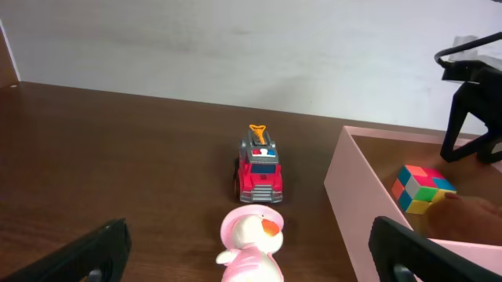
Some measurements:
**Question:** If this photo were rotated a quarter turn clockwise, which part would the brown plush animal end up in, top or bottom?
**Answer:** bottom

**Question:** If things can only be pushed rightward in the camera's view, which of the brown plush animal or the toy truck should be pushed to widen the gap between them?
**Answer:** the brown plush animal

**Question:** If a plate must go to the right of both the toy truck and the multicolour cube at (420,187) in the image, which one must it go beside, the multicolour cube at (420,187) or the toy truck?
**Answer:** the multicolour cube

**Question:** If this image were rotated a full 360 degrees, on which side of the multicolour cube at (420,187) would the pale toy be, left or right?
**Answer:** left

